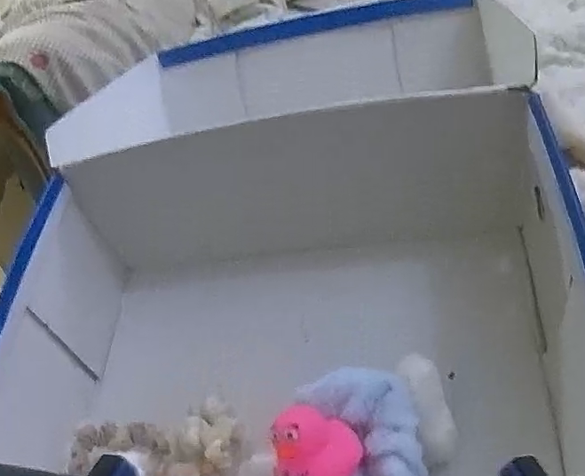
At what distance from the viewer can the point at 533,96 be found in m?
0.299

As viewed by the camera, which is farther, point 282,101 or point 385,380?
point 282,101

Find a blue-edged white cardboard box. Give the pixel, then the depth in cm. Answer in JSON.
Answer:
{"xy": [318, 203], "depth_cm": 39.1}

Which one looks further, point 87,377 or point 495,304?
point 87,377

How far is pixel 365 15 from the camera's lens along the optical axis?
20.63 inches

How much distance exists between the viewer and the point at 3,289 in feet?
1.028

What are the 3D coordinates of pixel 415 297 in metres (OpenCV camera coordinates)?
(0.084, 0.040, 0.368)

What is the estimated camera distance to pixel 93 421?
370mm

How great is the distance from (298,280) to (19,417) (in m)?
0.222

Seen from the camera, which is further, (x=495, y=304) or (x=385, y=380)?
(x=495, y=304)

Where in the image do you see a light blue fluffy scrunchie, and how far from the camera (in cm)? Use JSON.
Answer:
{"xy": [383, 424], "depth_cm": 26.0}

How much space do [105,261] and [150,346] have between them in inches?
3.28

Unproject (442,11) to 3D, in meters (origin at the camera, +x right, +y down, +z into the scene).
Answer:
(0.145, -0.231, 0.503)

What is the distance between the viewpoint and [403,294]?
0.372 m

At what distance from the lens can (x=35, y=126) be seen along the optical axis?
25.09 inches

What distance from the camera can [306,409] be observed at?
259 millimetres

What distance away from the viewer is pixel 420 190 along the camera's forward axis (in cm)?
37.1

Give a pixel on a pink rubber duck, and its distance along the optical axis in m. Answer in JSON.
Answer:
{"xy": [318, 444], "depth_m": 0.247}

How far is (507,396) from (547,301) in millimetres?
66

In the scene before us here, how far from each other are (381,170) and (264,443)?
7.59 inches
